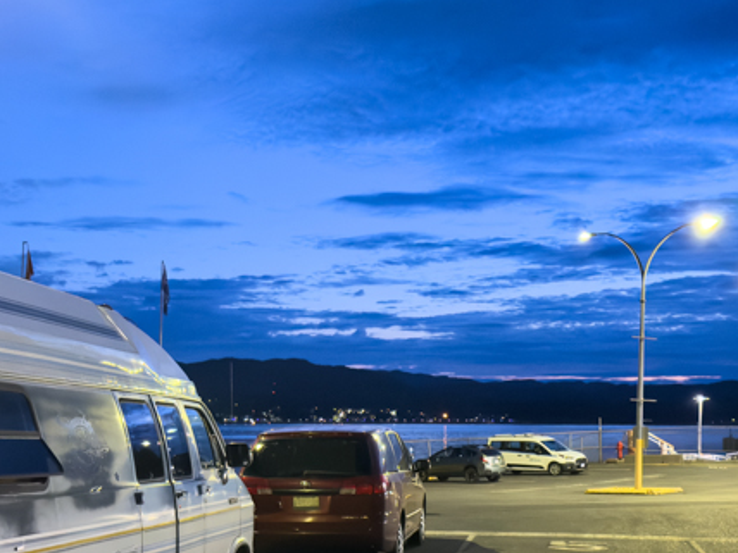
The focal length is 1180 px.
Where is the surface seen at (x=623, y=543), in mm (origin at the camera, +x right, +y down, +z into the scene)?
(3750, 3961, 17315)

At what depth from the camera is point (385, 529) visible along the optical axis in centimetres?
1318

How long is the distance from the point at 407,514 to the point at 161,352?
7581 millimetres

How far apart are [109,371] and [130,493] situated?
768 mm

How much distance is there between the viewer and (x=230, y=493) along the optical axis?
28.4 feet

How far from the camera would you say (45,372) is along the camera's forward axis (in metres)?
5.93

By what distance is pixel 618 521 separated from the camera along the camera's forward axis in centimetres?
2154

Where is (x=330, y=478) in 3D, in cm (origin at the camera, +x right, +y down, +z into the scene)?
(-45, 231, 1329)

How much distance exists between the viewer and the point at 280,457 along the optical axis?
13.6 m

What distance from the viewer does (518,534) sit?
18.7m

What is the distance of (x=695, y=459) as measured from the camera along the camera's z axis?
2245 inches

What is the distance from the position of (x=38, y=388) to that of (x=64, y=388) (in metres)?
0.34

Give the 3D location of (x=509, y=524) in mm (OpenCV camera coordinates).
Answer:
(2497, 4434, 20794)

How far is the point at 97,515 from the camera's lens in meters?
6.00

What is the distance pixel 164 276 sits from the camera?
3852 centimetres
